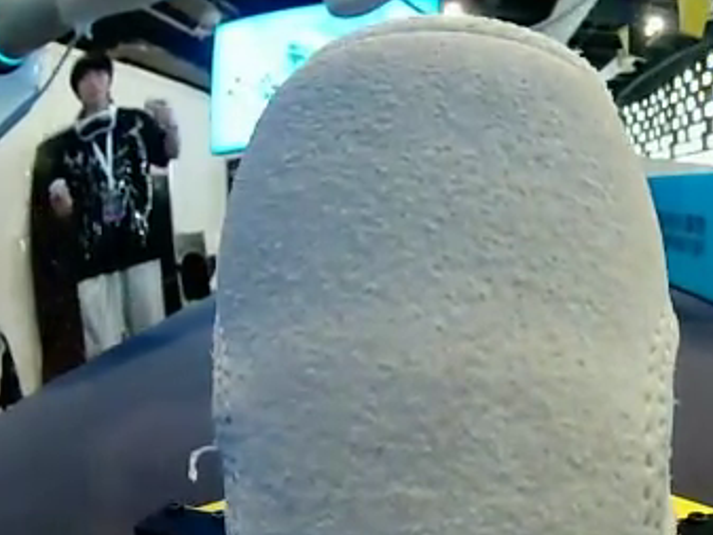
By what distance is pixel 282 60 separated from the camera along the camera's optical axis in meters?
1.809

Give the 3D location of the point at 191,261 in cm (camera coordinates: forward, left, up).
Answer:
(343.1, 133.9, 7.9)

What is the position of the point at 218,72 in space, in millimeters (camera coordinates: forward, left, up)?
(1876, 676, 901)

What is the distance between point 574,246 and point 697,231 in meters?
0.475

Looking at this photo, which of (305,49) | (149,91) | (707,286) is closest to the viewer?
(707,286)

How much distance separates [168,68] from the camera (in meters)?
3.732

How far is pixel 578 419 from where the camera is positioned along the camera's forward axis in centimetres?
4.1

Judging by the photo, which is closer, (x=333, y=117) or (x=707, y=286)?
(x=333, y=117)

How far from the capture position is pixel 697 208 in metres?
0.377

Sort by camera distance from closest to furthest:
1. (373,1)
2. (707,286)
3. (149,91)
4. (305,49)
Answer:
(707,286) → (373,1) → (305,49) → (149,91)

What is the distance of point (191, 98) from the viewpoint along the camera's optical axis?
12.971 feet

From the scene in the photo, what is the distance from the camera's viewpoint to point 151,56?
3.524 metres

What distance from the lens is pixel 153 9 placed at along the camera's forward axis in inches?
132.60

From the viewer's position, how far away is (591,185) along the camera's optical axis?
4.9cm

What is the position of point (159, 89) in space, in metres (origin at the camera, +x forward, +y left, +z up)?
(3.564, 1.855, 1.620)

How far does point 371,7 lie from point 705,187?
0.571 metres

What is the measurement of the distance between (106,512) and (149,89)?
13.433 feet

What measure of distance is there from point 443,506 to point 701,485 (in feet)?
0.499

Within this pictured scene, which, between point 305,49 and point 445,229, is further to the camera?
point 305,49

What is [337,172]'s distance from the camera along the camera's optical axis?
0.054 metres

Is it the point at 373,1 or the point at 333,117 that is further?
the point at 373,1

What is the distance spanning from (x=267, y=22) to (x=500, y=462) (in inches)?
84.07

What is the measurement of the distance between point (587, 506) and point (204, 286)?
3.740 m
